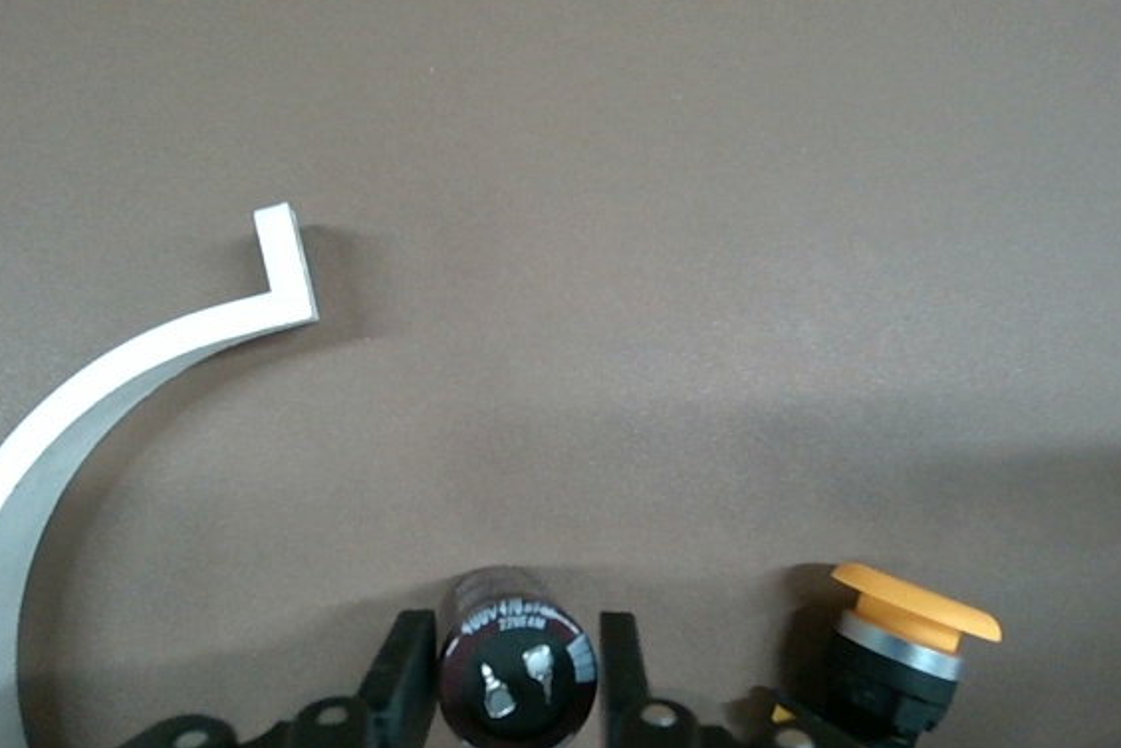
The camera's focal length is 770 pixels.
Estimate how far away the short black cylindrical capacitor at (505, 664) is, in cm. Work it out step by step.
True size ≈ 2.9 cm
Edges: (441, 664), (594, 664)
Size in the image = 594 - 441 = 153 px
Distance = focal length · true size / size in the image = 770 · 2.9 / 153 = 14.6 cm
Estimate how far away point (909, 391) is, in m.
0.207
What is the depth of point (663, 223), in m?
0.199
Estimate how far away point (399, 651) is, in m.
0.143
